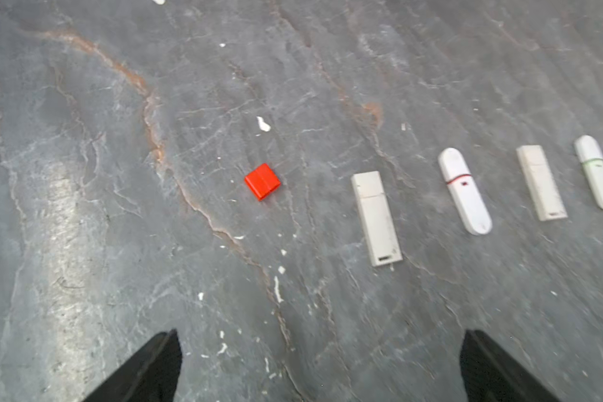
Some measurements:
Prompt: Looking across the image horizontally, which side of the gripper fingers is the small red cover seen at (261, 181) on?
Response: Left.

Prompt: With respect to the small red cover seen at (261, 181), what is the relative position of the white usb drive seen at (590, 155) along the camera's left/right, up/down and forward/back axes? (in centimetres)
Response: Right: 26.3 cm, up: 1.6 cm, forward: 7.4 cm.

